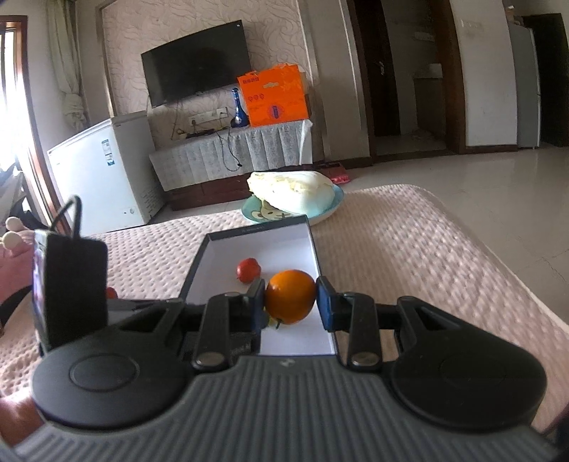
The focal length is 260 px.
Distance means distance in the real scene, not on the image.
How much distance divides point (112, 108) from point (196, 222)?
2.256 metres

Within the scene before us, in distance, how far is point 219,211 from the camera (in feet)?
6.142

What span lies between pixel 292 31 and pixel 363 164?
1.300 meters

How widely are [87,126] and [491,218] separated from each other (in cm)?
344.3

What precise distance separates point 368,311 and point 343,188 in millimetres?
1868

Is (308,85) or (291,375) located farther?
(308,85)

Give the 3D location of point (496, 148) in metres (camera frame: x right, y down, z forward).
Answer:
(2.186, -0.735, 2.071)

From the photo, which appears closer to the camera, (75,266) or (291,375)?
(291,375)

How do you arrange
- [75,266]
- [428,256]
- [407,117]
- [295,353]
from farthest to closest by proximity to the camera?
[407,117] > [428,256] > [295,353] > [75,266]

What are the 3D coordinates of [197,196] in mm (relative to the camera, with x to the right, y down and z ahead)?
(-707, -165, 1957)

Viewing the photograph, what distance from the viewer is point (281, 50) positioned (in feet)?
6.011

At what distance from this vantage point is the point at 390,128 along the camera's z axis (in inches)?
123.03

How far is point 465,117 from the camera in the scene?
1972mm

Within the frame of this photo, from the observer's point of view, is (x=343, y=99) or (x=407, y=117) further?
(x=407, y=117)

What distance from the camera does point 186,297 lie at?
0.312 m

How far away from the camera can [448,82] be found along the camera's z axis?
198.7cm

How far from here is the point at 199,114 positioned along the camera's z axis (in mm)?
2071

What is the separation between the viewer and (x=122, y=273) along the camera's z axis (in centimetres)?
44.4

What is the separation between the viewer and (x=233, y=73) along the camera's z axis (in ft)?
6.072

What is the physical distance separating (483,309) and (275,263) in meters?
0.299

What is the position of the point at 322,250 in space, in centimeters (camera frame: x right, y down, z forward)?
(5.1, 5.1, 40.7)

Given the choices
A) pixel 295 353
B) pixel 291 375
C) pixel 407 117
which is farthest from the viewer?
pixel 407 117

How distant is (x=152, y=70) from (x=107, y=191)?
109.3 centimetres
